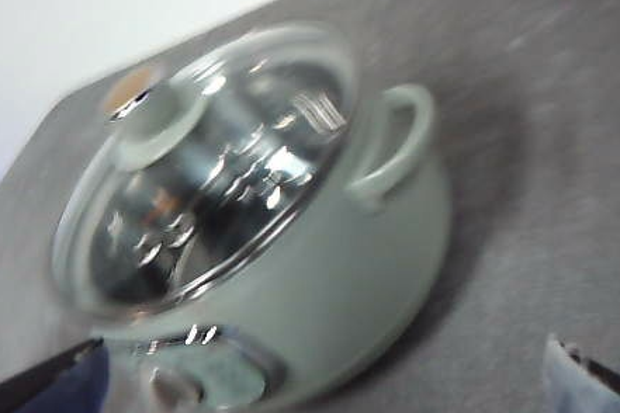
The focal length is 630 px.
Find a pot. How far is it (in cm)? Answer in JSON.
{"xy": [283, 266], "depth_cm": 31.0}
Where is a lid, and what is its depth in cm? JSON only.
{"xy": [214, 156], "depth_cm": 48.7}
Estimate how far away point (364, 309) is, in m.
0.348
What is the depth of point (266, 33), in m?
0.428
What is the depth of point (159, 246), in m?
0.485
